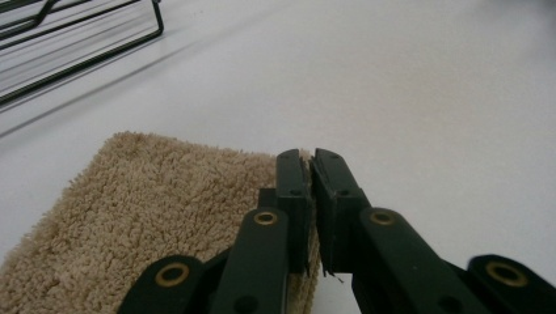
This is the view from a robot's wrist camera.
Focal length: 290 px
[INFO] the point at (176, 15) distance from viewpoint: 24.6 centimetres
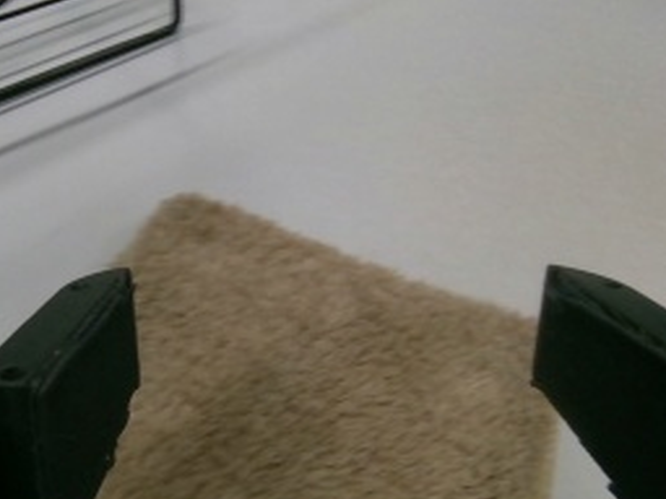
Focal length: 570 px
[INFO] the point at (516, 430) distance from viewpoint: 15.2 centimetres
